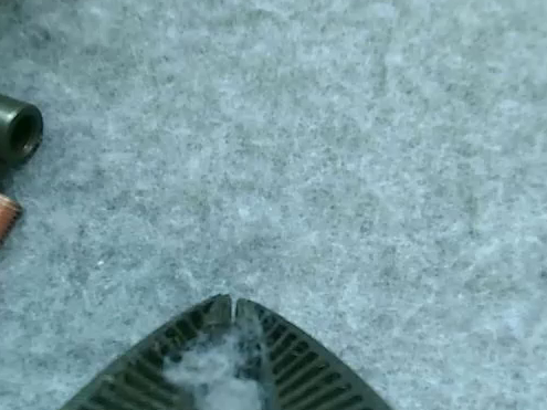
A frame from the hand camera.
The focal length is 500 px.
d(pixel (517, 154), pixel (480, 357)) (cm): 6
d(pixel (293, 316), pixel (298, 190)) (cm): 4
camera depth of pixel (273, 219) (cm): 14
